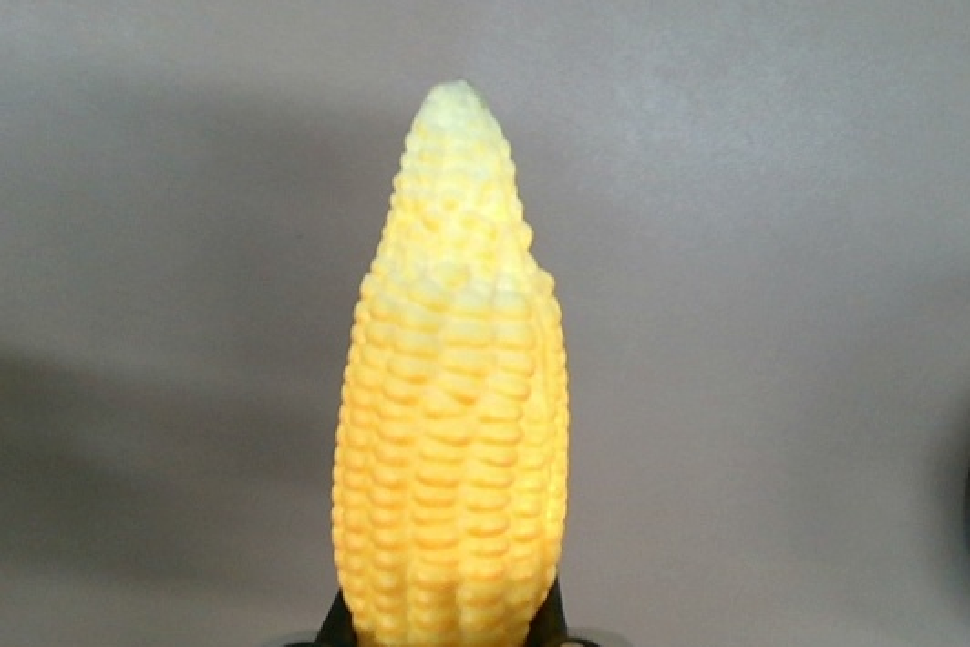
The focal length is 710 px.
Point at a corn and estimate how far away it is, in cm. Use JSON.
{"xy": [453, 421], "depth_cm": 11.8}
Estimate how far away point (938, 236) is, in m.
0.35
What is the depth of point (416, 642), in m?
0.12
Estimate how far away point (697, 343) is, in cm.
36.5
